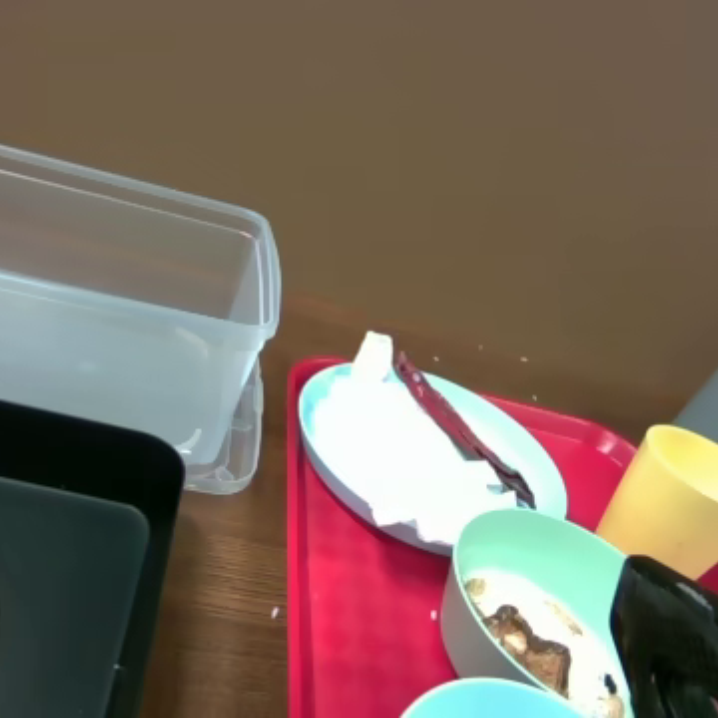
**Question:** If an object at the centre and the rice bowl located at (x=533, y=587) were listed from left to right, would the rice bowl located at (x=533, y=587) be listed after or before the centre object?
**Answer:** after

**Question:** Which way should I slide the crop box to centre the rice bowl located at (x=533, y=587), left or right?
**Answer:** right

